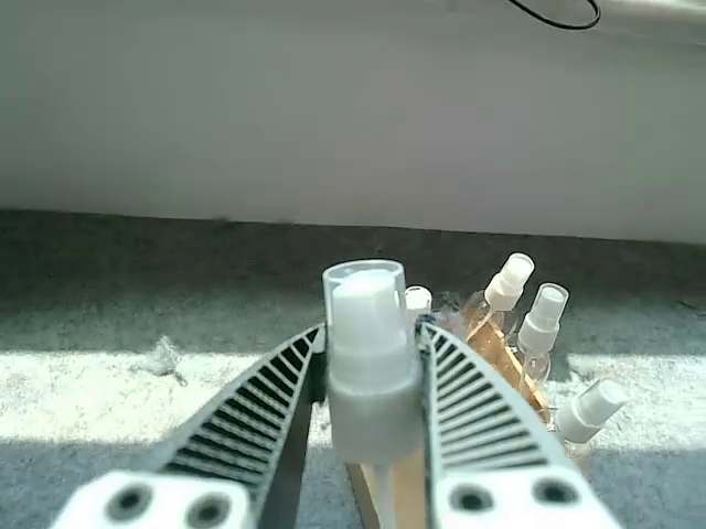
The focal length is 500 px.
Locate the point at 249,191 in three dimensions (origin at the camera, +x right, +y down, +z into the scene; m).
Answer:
(-0.101, -0.072, 0.492)

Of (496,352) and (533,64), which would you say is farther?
(533,64)

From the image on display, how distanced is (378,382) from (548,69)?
396 millimetres

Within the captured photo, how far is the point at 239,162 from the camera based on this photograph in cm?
46.7

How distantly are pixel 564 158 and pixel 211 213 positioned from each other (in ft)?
1.172

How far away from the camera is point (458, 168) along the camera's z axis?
492 mm

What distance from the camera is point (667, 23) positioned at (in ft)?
1.231

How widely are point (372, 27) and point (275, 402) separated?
13.95 inches

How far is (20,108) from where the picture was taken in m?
0.412

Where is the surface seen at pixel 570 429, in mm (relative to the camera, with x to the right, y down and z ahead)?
(127, 96, 291)

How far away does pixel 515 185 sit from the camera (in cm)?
51.4

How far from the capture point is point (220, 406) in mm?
98

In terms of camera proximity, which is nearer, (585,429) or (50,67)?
(585,429)

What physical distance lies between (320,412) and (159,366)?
13.2cm

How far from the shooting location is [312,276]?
482 mm

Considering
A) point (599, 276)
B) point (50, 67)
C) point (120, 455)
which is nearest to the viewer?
point (120, 455)

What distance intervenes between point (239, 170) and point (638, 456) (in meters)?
0.423

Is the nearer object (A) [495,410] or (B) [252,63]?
(A) [495,410]

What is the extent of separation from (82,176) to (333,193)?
236mm

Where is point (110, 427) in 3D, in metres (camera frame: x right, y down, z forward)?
(-0.173, 0.117, 0.359)

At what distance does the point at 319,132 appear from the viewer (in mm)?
451

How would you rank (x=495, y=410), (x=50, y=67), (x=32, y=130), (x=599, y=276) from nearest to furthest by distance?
(x=495, y=410), (x=50, y=67), (x=32, y=130), (x=599, y=276)

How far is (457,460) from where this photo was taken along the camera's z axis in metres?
0.086
